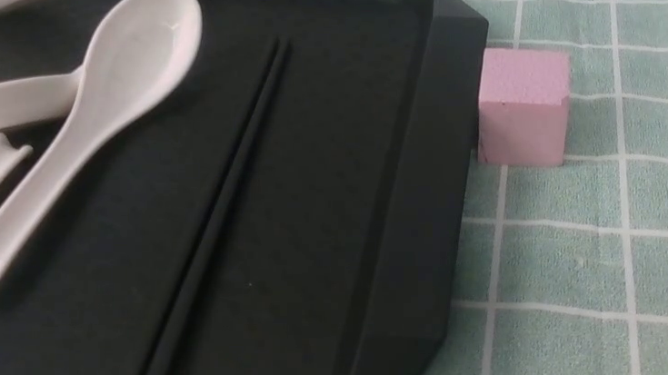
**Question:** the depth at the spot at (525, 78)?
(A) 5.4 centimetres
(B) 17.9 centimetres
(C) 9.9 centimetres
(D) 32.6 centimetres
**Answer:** D

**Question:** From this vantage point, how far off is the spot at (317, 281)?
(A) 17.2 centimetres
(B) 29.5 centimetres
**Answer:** B

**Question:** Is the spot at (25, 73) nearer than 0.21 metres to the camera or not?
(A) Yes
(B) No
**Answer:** B

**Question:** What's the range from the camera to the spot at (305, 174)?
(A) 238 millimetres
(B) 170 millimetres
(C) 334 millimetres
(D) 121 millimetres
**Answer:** C

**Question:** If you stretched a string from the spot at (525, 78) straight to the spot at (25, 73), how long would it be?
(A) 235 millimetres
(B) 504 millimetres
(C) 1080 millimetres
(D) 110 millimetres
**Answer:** A

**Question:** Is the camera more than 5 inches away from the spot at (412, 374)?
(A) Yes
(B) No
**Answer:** A

